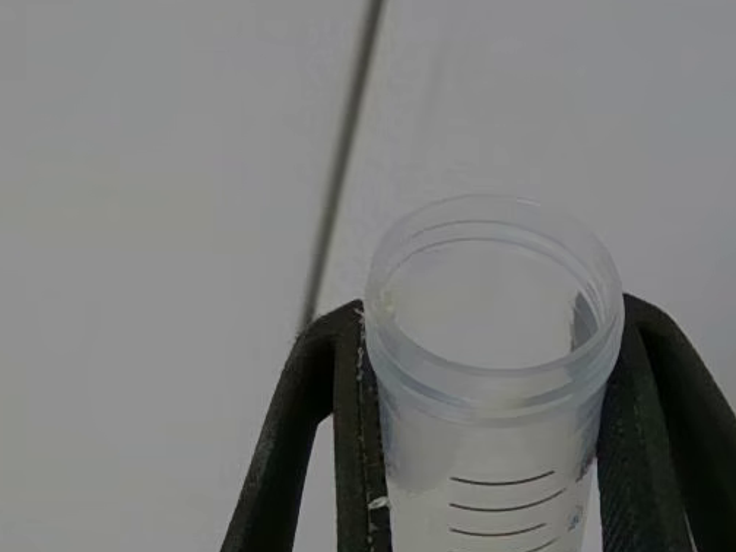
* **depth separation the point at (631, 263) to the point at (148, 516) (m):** 0.115
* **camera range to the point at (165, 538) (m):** 0.382
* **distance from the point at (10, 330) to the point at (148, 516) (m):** 0.094
